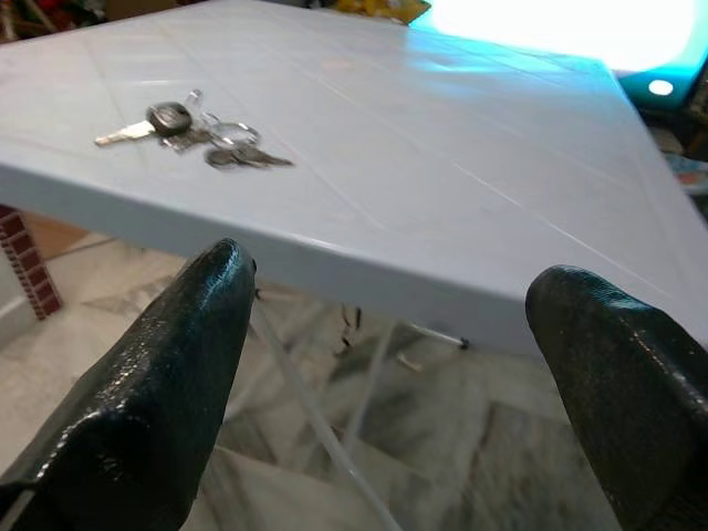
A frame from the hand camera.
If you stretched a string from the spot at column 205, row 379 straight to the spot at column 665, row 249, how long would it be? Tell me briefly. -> Around 301mm.
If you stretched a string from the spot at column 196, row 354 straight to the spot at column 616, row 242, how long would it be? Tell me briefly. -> Around 286mm.
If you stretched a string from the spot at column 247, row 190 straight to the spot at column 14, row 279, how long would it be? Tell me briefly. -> Around 1046mm.
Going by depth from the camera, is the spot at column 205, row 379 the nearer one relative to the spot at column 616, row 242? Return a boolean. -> true
